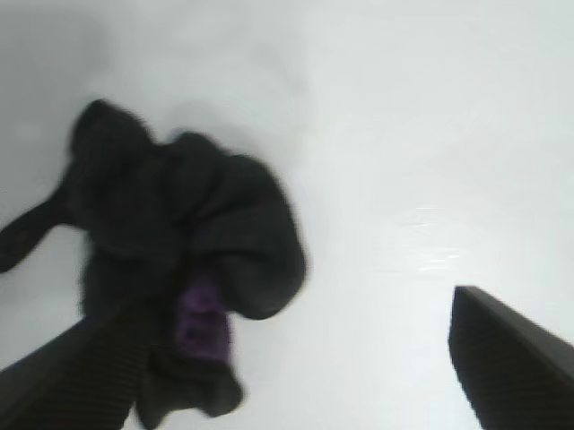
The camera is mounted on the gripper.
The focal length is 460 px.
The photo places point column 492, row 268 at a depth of 26 centimeters.
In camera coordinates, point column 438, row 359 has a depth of 26 centimeters.
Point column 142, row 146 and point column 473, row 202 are 18 centimeters apart.
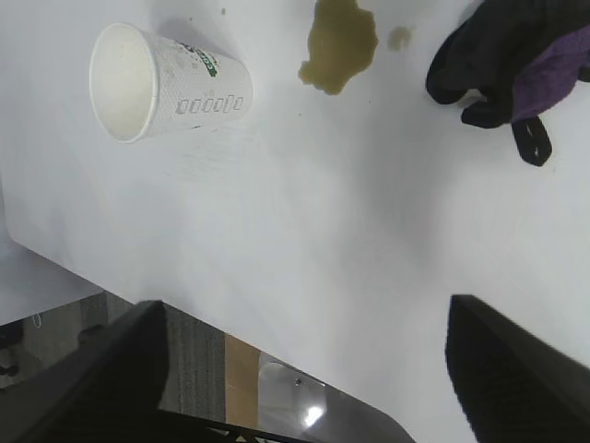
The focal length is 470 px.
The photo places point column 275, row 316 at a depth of 45 centimeters.
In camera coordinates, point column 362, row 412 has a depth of 42 centimeters.
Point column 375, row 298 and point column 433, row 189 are 10 centimeters apart.
